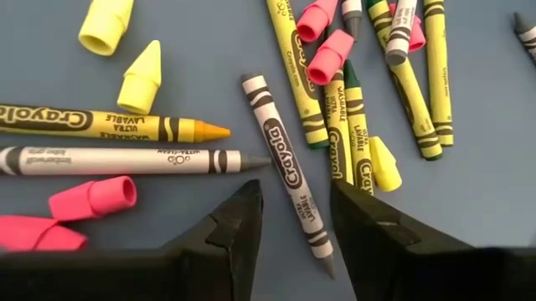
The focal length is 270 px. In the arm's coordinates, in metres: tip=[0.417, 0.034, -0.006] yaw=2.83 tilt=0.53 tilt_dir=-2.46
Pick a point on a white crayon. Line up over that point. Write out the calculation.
White crayon: at (289, 167)
Spot straight below the gripper: (294, 197)
Offset right in the image ≈ -0.003 m
Offset up in the image ≈ 0.012 m
Image right, in the arm's axes = (cos(yaw), sin(yaw)) = (cos(2.83), sin(2.83)) = (-0.952, 0.307)
Image up, in the arm's axes = (-sin(yaw), cos(yaw)) = (-0.307, -0.952)
Move = offset right × image right + offset up × image up = -0.003 × (-0.952, 0.307) + 0.012 × (-0.307, -0.952) = (-0.001, -0.012) m
Target = tip + move = (0.417, 0.034) + (-0.001, -0.012) = (0.416, 0.022) m
Length of the move = √((-0.001)² + (-0.012)²) = 0.012 m
Lined up to begin with (within 0.02 m)? 0.012 < 0.02, so yes
